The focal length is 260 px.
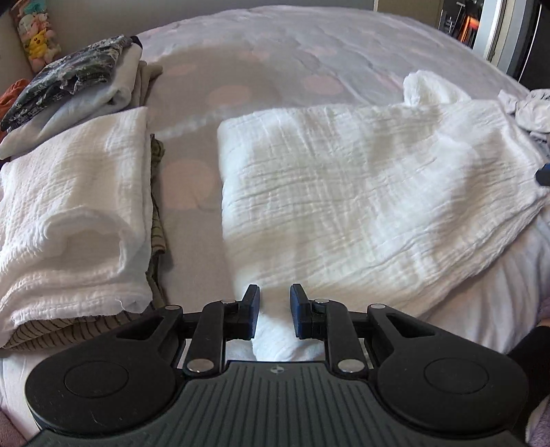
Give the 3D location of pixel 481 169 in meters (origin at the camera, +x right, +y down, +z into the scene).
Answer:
(0.215, -0.064, 0.200)

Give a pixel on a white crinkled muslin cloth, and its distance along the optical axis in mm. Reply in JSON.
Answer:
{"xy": [361, 179], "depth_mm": 221}

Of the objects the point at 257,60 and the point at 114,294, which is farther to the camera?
the point at 257,60

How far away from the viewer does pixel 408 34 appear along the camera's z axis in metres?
0.615

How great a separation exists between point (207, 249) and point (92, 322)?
123mm

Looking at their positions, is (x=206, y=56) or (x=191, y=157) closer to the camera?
(x=191, y=157)

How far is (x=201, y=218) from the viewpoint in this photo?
0.239 m

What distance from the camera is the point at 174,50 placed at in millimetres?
518

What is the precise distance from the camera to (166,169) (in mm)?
276

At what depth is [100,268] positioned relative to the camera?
144mm

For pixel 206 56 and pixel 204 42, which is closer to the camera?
pixel 206 56

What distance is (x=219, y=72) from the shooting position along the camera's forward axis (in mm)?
405

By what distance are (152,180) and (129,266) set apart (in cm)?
14.8

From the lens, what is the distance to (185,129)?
12.38 inches

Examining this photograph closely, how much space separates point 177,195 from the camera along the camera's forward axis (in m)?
0.255

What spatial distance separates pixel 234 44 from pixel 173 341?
0.647 metres

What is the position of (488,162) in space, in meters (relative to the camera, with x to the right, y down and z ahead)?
(0.238, -0.075, 0.206)

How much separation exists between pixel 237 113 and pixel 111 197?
21.3 centimetres
